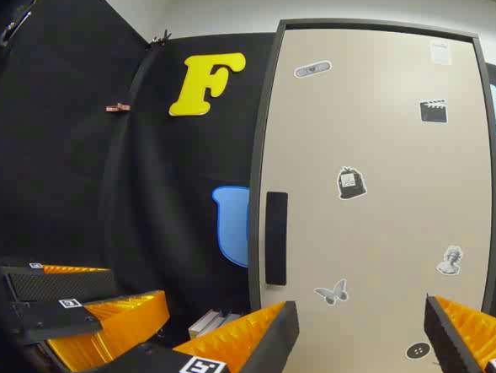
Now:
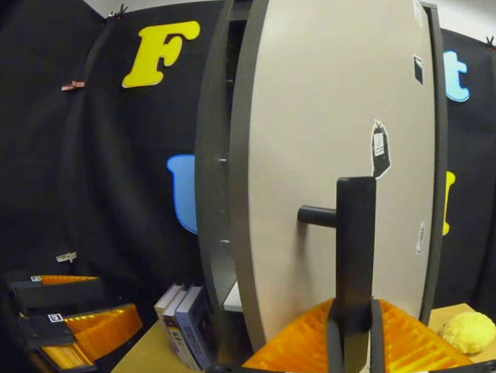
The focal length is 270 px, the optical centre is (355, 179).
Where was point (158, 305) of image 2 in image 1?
[192, 328]
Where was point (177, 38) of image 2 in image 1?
[223, 69]
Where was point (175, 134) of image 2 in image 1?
[222, 166]
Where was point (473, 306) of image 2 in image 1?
out of view
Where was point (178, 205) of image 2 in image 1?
[221, 236]
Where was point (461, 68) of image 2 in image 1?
out of view
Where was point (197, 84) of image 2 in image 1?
[245, 118]
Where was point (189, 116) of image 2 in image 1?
[237, 149]
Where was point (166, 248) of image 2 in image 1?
[206, 276]
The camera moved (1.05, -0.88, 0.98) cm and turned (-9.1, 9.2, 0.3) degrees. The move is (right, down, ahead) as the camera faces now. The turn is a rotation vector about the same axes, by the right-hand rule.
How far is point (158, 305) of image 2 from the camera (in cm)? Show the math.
Same point in image 1: (192, 328)
Lens distortion: too large to triangulate
Depth by eye ≈ 39.4 cm
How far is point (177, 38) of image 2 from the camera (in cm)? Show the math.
Same point in image 1: (223, 69)
Lens distortion: too large to triangulate
Depth by eye ≈ 65.8 cm
